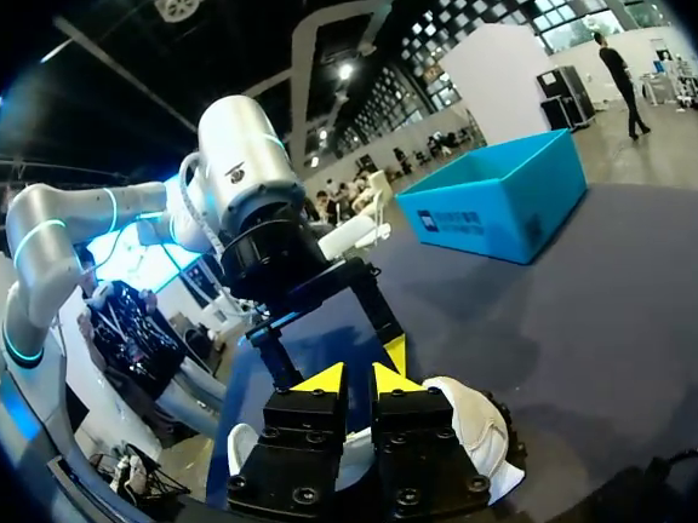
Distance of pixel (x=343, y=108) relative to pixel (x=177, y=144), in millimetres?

Around 4996 mm.

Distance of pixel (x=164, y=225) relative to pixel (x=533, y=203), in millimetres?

Around 735 mm.

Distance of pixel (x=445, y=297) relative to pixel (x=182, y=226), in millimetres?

Around 411 mm.

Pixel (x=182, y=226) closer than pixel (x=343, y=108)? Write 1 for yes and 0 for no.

1

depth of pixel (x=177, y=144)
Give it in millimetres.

Around 4782 mm.

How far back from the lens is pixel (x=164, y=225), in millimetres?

Around 480 mm.

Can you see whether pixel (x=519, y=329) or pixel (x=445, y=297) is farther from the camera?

Pixel (x=445, y=297).

